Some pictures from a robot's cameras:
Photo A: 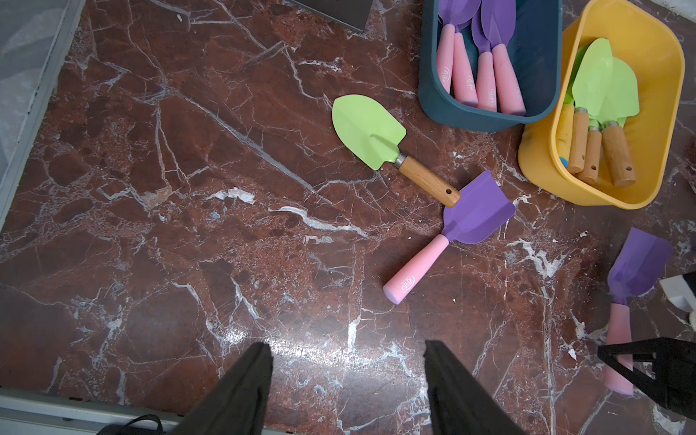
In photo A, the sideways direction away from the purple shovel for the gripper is left.
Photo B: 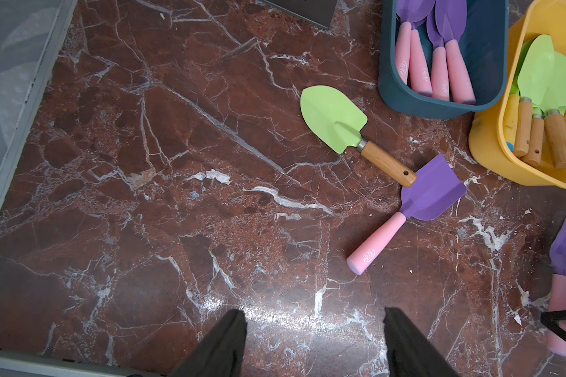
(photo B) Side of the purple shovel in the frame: right.
